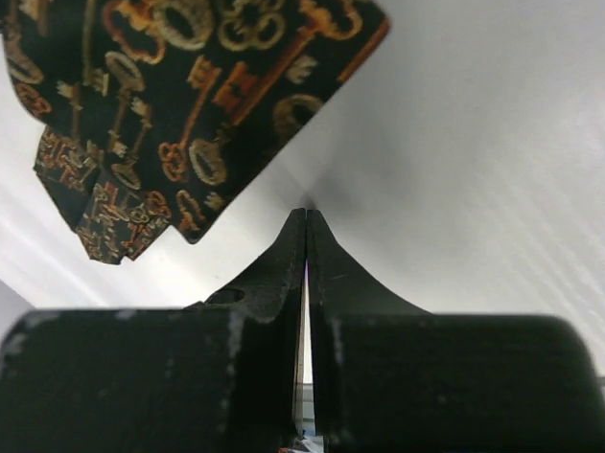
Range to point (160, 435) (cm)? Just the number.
3.2
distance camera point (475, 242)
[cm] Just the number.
13.1
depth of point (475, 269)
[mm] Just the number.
139
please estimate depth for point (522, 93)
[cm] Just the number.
10.1
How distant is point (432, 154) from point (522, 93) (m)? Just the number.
0.030
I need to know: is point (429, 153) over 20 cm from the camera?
No
